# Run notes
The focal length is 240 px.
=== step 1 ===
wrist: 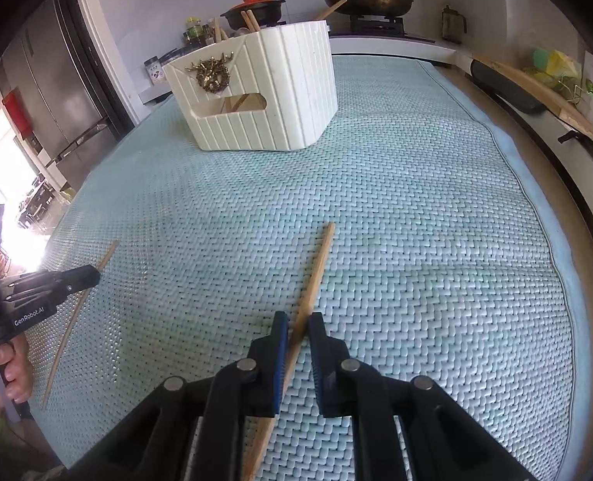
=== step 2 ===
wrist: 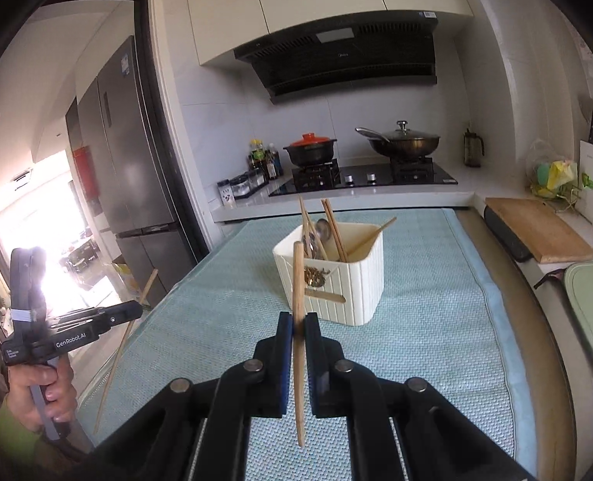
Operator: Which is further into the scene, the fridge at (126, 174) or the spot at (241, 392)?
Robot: The fridge at (126, 174)
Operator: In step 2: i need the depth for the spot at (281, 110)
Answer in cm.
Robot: About 125.1 cm
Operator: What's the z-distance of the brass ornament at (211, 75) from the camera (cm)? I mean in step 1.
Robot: About 17.0 cm
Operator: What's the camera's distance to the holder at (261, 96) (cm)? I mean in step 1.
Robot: About 18.5 cm
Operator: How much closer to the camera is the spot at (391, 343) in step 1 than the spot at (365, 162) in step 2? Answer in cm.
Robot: 113.9 cm
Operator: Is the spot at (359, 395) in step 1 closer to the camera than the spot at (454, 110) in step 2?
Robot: Yes
